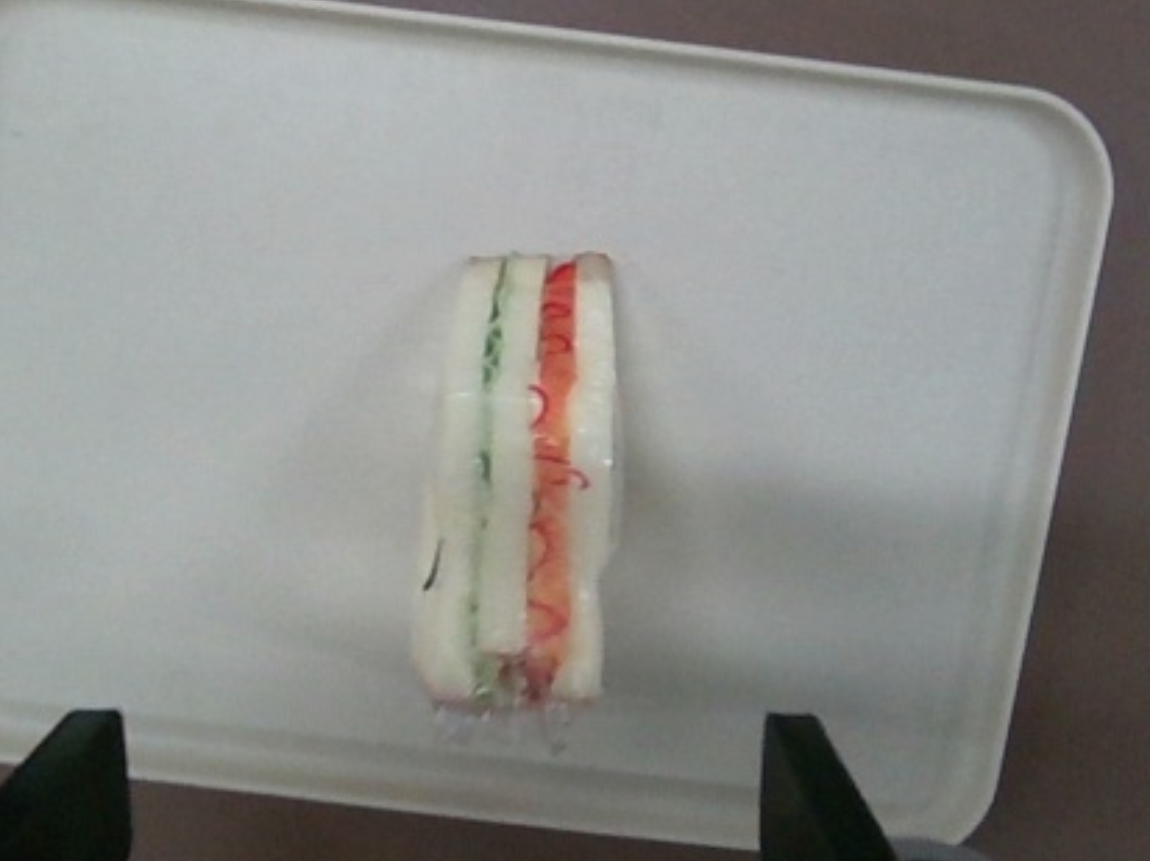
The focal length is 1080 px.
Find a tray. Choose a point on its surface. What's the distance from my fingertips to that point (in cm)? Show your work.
Where the fingertips would meet: at (453, 728), depth ~ 16.3 cm
Tray: at (165, 341), depth ~ 35.0 cm
Ahead = object depth - fingertip depth = 35.0 - 16.3 = 18.7 cm
Right of the fingertips ~ -10.7 cm
Down from the fingertips ~ -6.6 cm
Straight-line distance = sqrt(ahead**2 + right**2 + down**2) = sqrt(18.7**2 + (-10.7)**2 + (-6.6)**2) = 22.5 cm
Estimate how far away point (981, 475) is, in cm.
35.3
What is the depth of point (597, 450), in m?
0.286
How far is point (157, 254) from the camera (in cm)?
34.6
